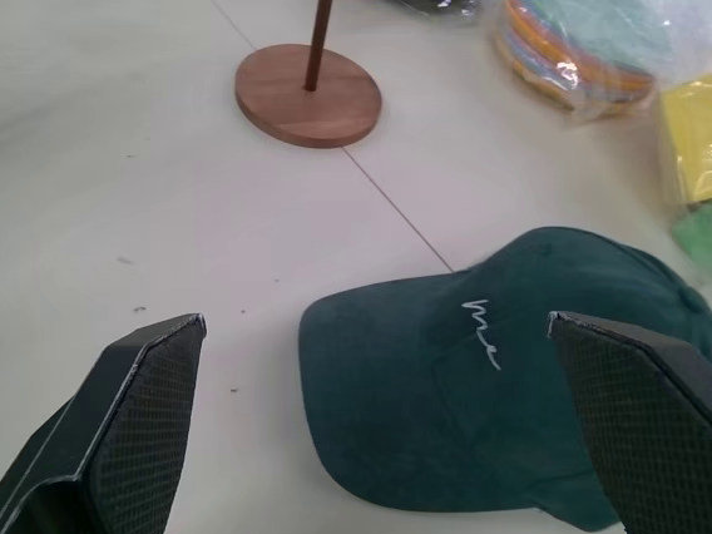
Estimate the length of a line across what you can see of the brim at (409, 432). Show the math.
Actual size ≈ 14.3 cm
Edge pixels: (369, 286), (432, 511)
Size in the image = √((432 − 369)² + (511 − 286)²) = 234 px
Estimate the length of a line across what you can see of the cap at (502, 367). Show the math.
Actual size ≈ 15.8 cm
Edge pixels: (486, 511), (517, 239)
Size in the image = √((517 − 486)² + (511 − 239)²) = 274 px
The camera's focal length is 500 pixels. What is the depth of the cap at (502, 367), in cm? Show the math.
Depth = focal length × actual size / size in the image = 500 × 15.8 / 274 = 28.8 cm
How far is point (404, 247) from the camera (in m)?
0.40
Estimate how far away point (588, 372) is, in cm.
8.9
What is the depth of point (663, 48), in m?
0.47
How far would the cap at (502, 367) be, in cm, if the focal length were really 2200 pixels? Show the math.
Depth = focal length × actual size / size in the image = 2200 × 15.8 / 274 = 126.9 cm
